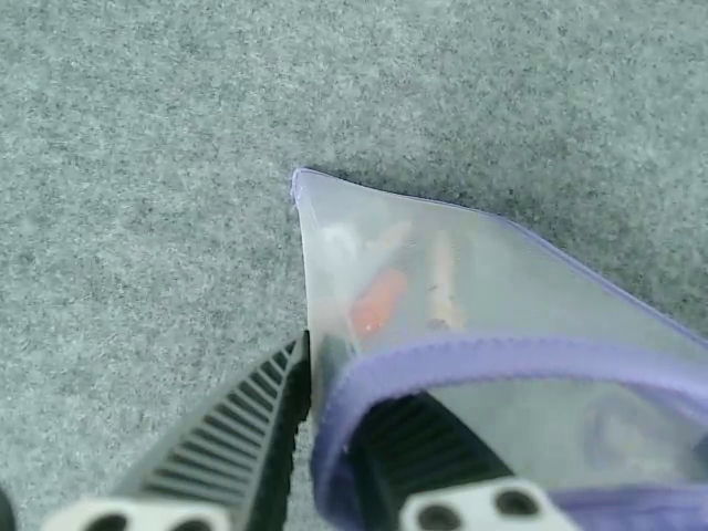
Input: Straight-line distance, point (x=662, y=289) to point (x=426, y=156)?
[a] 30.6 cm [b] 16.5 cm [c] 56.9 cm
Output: b
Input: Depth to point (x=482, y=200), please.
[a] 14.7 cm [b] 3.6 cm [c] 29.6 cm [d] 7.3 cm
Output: c
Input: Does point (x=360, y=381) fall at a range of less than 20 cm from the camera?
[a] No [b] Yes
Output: b
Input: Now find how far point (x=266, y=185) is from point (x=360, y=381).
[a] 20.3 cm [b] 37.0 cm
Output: a
